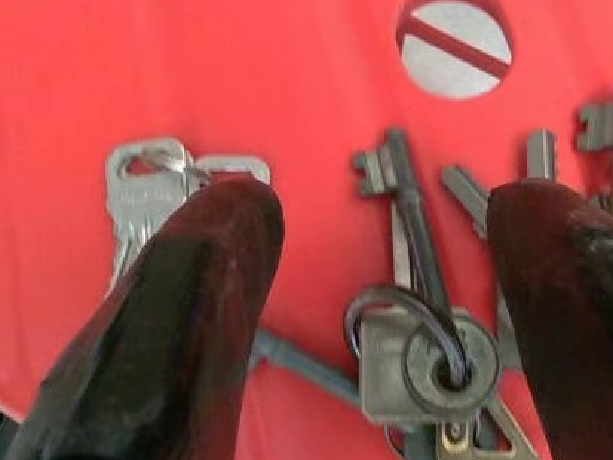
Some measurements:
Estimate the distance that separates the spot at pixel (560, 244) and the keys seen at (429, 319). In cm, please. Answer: about 5.0 cm
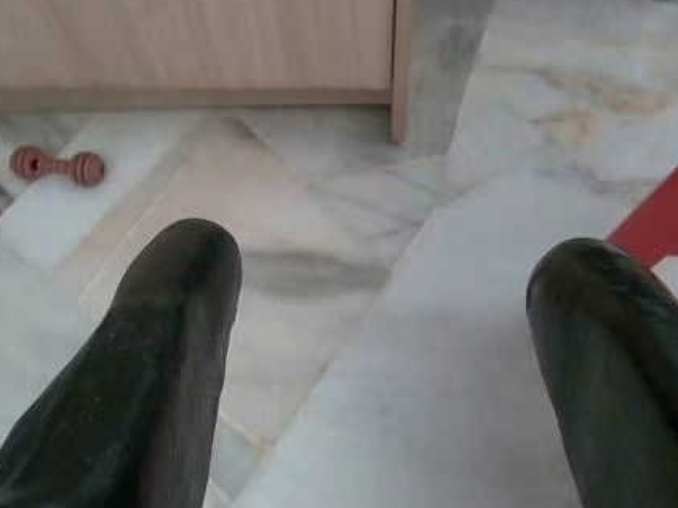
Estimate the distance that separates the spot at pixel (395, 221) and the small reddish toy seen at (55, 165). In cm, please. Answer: about 42.0 cm
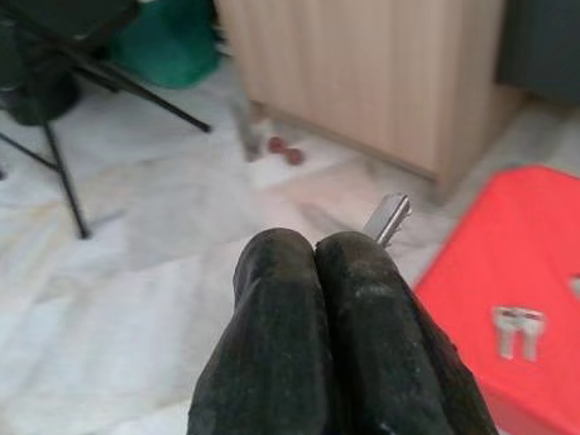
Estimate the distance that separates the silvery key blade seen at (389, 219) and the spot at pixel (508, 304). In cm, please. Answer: about 40.9 cm
